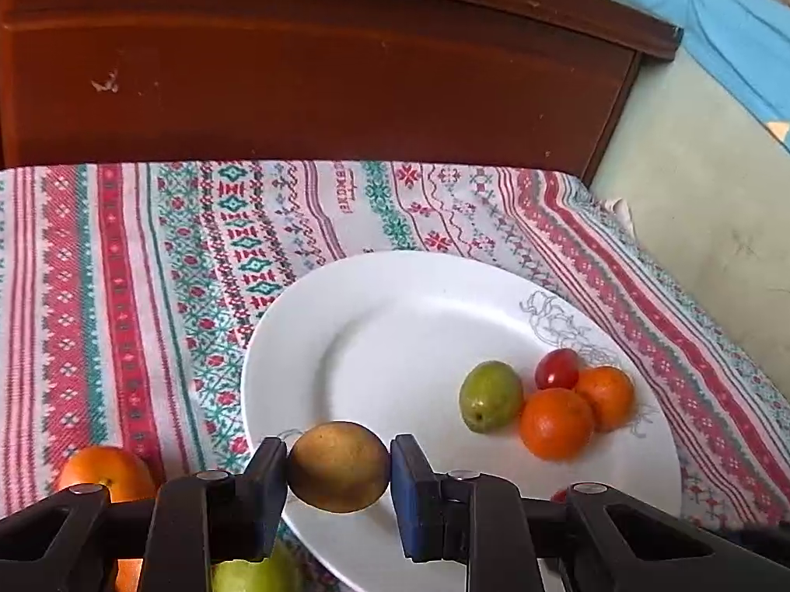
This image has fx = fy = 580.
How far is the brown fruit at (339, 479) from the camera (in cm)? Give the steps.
Real size ≈ 2.5 cm
Edges: (339, 422), (339, 513)
Apparent size = 513 − 422 = 91 px
Distance from the camera = focal length × real size ÷ apparent size = 580 × 2.5 ÷ 91 = 15.9 cm
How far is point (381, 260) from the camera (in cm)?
29.9
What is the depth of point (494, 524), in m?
0.087
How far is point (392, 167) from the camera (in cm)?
36.9
